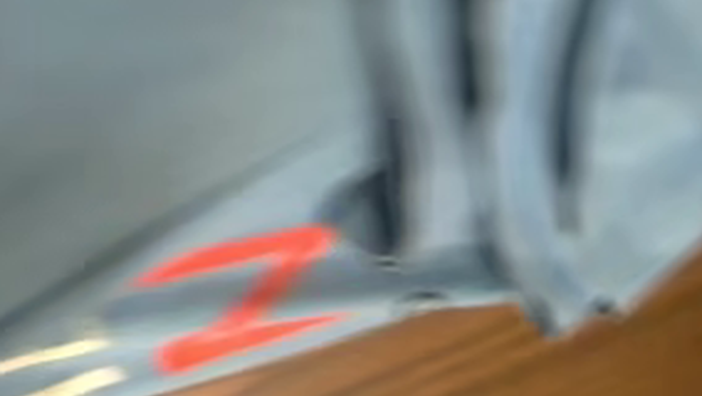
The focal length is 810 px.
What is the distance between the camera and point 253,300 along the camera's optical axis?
8.66 inches

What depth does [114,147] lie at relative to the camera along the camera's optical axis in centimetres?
19.0

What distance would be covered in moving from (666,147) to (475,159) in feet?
0.213

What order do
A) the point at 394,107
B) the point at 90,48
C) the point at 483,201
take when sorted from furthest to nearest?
the point at 483,201 > the point at 394,107 > the point at 90,48

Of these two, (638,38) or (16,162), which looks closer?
(16,162)

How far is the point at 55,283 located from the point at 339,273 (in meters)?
0.077

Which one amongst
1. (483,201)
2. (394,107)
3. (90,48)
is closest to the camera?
(90,48)

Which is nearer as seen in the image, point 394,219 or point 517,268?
point 394,219

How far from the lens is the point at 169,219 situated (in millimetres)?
196

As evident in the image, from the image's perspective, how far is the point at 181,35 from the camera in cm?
18.4

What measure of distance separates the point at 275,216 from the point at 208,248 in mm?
19

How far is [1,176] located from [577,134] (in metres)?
0.153

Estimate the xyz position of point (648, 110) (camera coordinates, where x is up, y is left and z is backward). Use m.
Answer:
(0.025, -0.082, -0.235)

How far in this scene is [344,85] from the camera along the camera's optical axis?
196 millimetres

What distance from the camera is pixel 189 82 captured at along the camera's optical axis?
0.617 feet

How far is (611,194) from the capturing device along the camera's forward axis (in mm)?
250

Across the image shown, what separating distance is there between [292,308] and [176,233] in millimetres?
43

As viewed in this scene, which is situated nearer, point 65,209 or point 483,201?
point 65,209

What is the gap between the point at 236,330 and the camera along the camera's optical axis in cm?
22.2

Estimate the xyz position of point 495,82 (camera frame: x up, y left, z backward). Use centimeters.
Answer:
(2.9, -3.6, -20.8)

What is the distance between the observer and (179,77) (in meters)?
0.187

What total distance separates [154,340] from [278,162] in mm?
63

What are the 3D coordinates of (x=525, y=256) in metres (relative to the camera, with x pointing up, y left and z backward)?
(-0.016, -0.049, -0.240)
